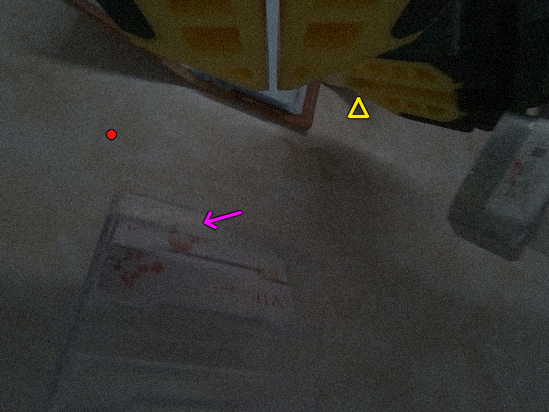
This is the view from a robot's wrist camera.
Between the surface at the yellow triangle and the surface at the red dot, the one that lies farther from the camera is the surface at the yellow triangle.
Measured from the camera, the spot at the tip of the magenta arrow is 19.2 cm away.
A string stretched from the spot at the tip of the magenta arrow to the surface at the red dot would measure 6.8 cm.
